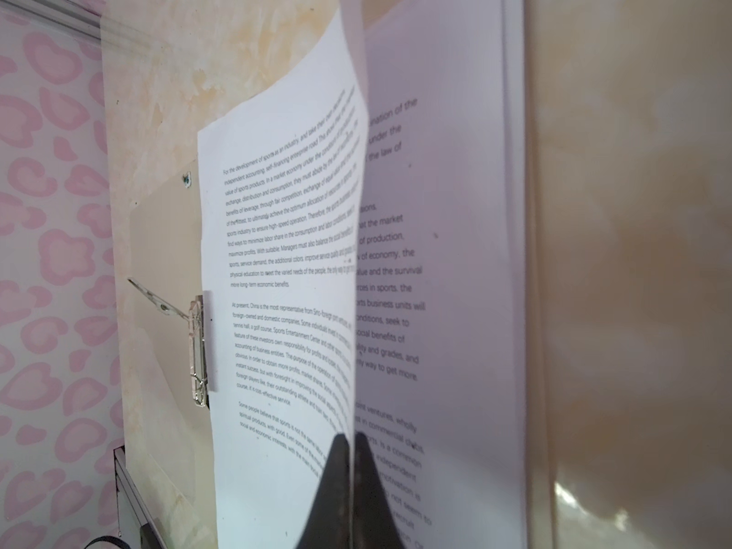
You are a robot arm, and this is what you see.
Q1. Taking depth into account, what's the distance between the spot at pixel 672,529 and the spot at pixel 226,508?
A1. Approx. 27.3 centimetres.

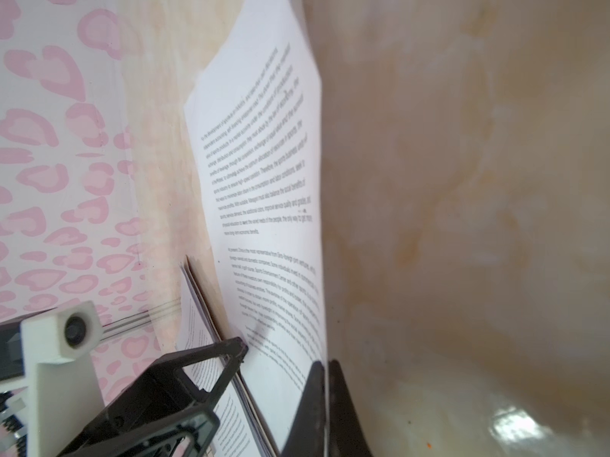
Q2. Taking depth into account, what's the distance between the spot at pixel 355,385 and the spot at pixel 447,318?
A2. Approx. 6.4 centimetres.

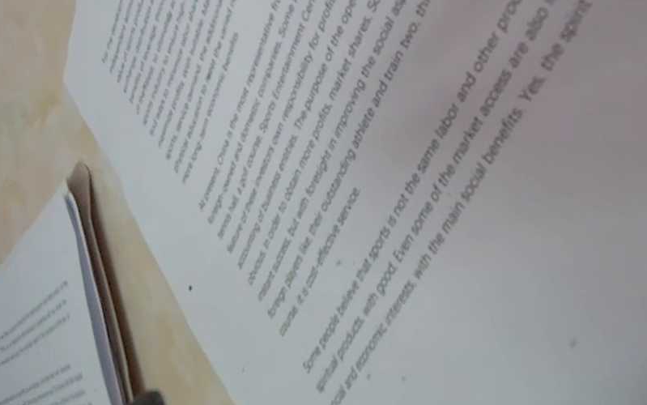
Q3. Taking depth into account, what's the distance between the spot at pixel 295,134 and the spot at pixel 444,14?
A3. Approx. 5.8 centimetres.

